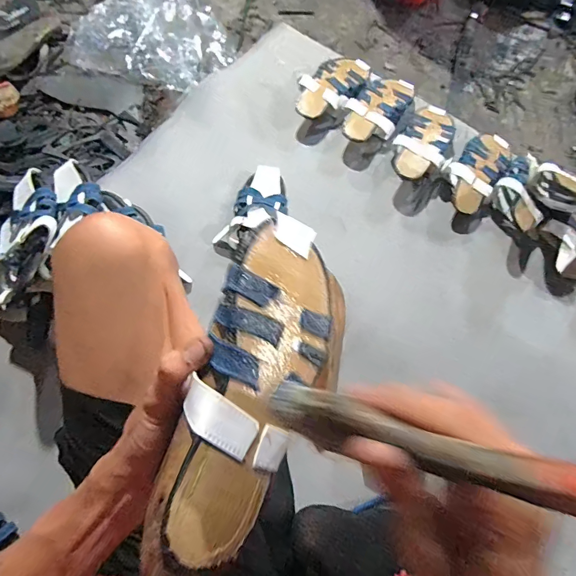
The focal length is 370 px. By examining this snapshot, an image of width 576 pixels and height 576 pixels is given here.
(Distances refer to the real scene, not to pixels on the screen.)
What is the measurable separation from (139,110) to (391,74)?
57.2 centimetres

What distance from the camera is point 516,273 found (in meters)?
0.709

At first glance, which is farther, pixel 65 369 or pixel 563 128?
pixel 563 128

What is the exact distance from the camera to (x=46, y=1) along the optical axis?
0.916 m

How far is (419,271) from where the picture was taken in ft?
2.441

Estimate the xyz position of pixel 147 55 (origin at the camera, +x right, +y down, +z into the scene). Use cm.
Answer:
(-31.2, -51.6, 82.5)

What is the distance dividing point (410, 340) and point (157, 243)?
20.22 inches

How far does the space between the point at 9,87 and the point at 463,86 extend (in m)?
0.993

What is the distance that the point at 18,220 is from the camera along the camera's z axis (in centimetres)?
53.7

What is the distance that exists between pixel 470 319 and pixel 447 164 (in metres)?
0.311

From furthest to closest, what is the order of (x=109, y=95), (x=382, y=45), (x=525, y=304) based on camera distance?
(x=382, y=45) → (x=109, y=95) → (x=525, y=304)

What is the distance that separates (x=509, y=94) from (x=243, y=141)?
24.69 inches

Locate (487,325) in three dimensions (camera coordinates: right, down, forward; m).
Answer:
(0.380, 0.072, 0.708)

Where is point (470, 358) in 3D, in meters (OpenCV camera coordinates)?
(0.348, 0.135, 0.706)

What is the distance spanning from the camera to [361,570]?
453 mm

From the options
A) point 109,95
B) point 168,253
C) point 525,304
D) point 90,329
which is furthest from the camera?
point 109,95

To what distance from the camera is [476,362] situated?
703mm

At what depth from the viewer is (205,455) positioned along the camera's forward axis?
0.735 ft

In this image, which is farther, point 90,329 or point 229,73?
point 229,73

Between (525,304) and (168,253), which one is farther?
(525,304)

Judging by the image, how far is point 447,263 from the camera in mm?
737

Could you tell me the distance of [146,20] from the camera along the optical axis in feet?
2.742

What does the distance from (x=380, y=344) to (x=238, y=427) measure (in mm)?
531
